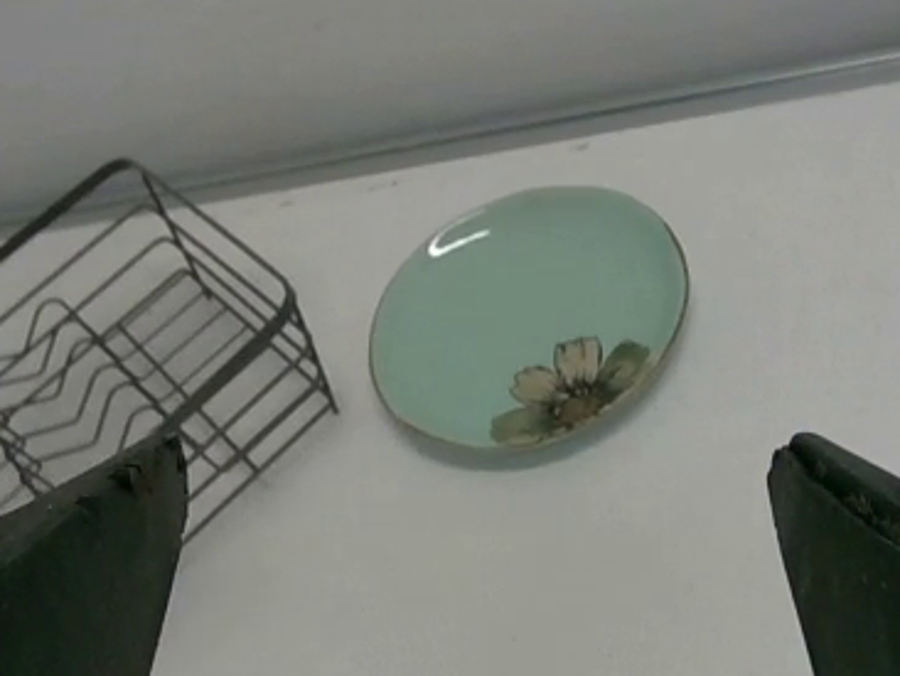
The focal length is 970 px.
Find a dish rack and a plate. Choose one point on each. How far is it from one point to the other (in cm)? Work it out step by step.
Dish rack: at (146, 323), depth ≈ 70.8 cm
Plate: at (534, 315), depth ≈ 58.3 cm
Gap in the image plane ≈ 27.9 cm
Depth gap = 70.8 - 58.3 = 12.5 cm
Distance = sqrt(gap in the image plane^2 + depth gap^2) = sqrt(27.9^2 + 12.5^2) = 30.6 cm
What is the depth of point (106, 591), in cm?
11.7
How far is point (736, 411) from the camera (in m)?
0.502
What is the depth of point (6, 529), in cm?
10.3
